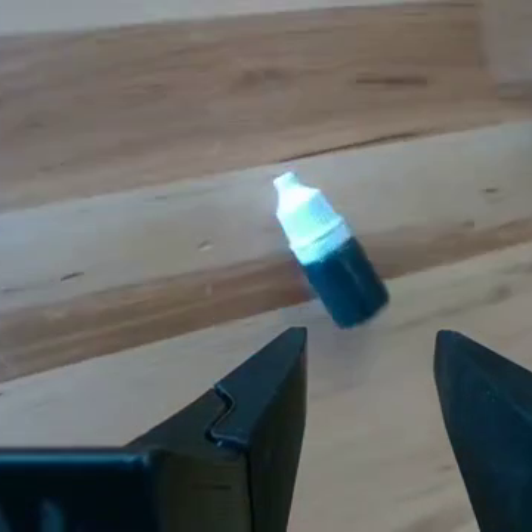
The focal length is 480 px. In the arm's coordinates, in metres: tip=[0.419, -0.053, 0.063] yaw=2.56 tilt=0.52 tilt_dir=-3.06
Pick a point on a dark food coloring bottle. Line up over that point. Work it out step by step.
Dark food coloring bottle: pixel (348, 282)
Where the gripper would land: (304, 323)
Error right in the picture ≈ 0.008 m
Error up in the picture ≈ 0.014 m
Picture right, in the arm's axes = (cos(yaw), sin(yaw)) = (cos(2.56), sin(2.56)) = (-0.836, 0.549)
Picture up, in the arm's axes = (-sin(yaw), cos(yaw)) = (-0.549, -0.836)
Move = error right · picture right + error up · picture up = 0.008 · (-0.836, 0.549) + 0.014 · (-0.549, -0.836) = (-0.014, -0.007) m
Goal = tip + move = (0.419, -0.053) + (-0.014, -0.007) = (0.405, -0.060) m
Length of the move = √((-0.014)² + (-0.007)²) = 0.016 m
Lined up already (within 0.02 m)? 0.016 < 0.02, so yes
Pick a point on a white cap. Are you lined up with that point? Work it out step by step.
White cap: pixel (314, 226)
Where the gripper would land: (304, 323)
Error right in the picture ≈ -0.002 m
Error up in the picture ≈ 0.031 m
Picture right, in the arm's axes = (cos(yaw), sin(yaw)) = (cos(2.56), sin(2.56)) = (-0.836, 0.549)
Picture up, in the arm's axes = (-sin(yaw), cos(yaw)) = (-0.549, -0.836)
Move = error right · picture right + error up · picture up = -0.002 · (-0.836, 0.549) + 0.031 · (-0.549, -0.836) = (-0.015, -0.027) m
Goal = tip + move = (0.419, -0.053) + (-0.015, -0.027) = (0.404, -0.080) m
Length of the move = √((-0.015)² + (-0.027)²) = 0.031 m
Lined up (within 0.02 m)? 0.031 ≥ 0.02, so no
